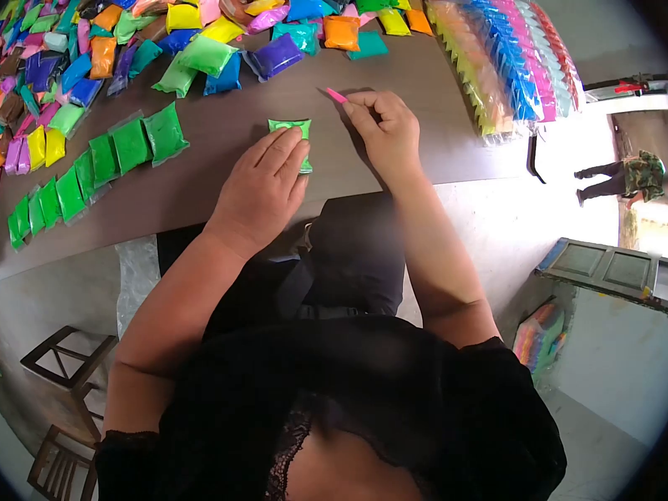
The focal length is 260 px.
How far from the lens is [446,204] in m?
1.121

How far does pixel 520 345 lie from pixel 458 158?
1798mm

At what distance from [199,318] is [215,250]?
75 millimetres

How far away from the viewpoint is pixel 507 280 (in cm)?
131.1

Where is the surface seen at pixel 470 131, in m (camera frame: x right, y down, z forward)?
(0.239, -0.202, 0.363)

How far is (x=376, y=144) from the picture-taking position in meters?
0.270

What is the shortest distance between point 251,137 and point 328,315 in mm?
238

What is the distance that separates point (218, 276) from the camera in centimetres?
25.2

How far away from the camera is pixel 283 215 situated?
265 mm

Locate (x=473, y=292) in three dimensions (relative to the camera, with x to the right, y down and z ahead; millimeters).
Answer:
(183, 55, 296)

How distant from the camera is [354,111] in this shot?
0.271 m

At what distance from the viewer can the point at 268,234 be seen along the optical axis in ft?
0.865

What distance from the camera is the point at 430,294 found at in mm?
316

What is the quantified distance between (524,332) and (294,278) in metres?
1.830

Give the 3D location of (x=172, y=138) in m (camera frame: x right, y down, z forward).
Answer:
(-0.188, -0.131, 0.237)

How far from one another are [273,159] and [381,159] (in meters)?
0.123

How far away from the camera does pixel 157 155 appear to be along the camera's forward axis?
9.37 inches
